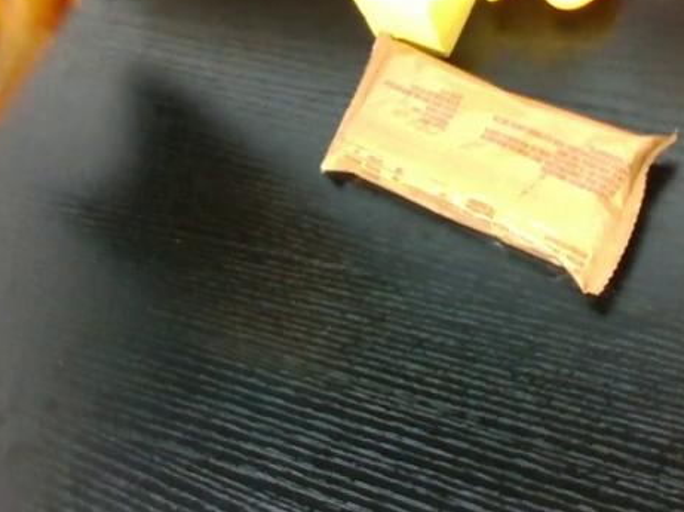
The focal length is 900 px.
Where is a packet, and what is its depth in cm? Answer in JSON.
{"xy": [549, 180], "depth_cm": 33.9}
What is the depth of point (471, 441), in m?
0.340
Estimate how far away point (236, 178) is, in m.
0.400
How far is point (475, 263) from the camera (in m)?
0.357
